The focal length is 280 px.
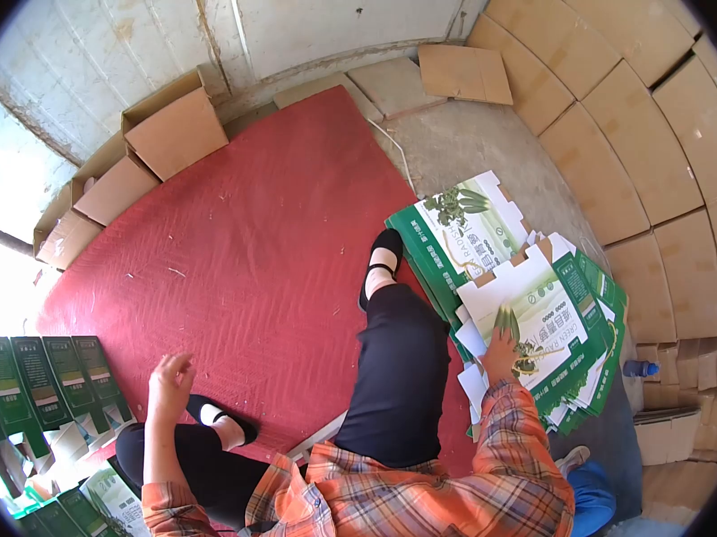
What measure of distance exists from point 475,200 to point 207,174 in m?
0.86

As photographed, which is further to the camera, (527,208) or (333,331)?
(527,208)

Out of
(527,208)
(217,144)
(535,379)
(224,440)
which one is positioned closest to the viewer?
(224,440)

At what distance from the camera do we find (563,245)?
0.75 m

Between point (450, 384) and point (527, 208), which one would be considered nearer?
point (450, 384)

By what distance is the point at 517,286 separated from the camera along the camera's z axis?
0.71 metres

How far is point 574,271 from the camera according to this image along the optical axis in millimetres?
718

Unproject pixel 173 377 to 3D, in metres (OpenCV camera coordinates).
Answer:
(-0.283, 0.169, 0.327)

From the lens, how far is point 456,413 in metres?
0.71

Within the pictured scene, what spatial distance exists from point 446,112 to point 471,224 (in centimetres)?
49.0

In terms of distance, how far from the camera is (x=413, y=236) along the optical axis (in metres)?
0.77

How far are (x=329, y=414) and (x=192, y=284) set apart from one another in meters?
0.55

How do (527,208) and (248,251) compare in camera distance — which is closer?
(248,251)

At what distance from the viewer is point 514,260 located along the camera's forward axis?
0.74 m

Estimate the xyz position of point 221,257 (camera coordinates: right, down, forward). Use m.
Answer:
(-0.399, -0.031, 0.731)

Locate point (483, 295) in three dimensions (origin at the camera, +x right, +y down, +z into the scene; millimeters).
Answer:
(347, 75, 708)

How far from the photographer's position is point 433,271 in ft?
2.46

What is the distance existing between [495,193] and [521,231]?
15.9 centimetres

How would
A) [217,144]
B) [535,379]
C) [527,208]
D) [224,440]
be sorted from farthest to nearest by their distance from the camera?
[527,208] → [217,144] → [535,379] → [224,440]

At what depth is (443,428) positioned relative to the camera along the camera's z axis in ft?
2.24

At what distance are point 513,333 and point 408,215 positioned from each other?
0.46 m

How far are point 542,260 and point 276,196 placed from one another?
0.86 meters

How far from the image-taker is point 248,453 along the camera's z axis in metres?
0.64
